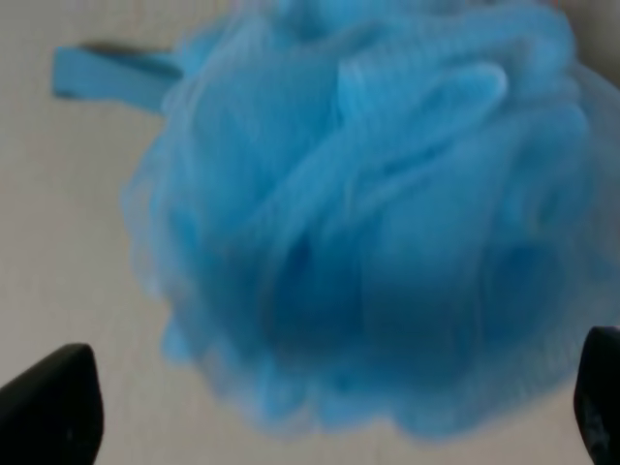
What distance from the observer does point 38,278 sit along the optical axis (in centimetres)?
26.9

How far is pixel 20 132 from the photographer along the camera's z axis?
25.5 centimetres

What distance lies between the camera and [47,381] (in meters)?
0.104

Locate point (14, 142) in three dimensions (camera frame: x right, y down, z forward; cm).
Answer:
(-13.0, -4.0, 25.7)

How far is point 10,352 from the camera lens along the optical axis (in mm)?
277

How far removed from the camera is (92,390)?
12.1 centimetres

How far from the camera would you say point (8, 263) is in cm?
26.8

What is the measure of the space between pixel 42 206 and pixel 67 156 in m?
0.026

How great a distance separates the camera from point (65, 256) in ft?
0.872

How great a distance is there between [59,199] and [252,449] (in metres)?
0.145

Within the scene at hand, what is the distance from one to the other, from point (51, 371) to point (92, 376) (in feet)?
0.053

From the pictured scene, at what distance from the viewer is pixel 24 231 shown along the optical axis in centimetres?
26.5

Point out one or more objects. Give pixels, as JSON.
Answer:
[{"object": "pouf", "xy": [378, 223]}]

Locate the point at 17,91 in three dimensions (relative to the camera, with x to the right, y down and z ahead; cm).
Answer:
(-12.6, -6.1, 25.2)
